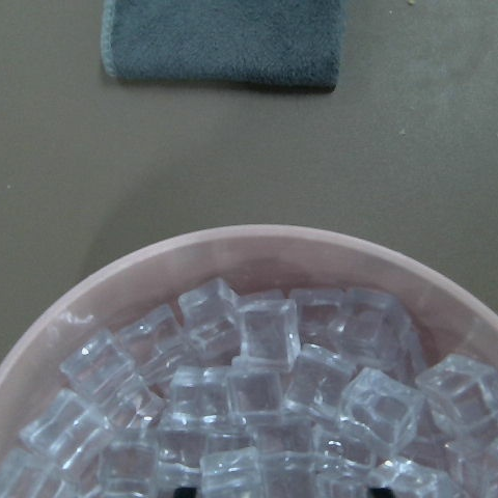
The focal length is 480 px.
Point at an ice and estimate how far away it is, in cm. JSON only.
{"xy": [379, 409], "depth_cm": 17.9}
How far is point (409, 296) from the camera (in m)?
0.16
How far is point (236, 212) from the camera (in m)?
0.25
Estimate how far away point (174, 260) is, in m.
0.16
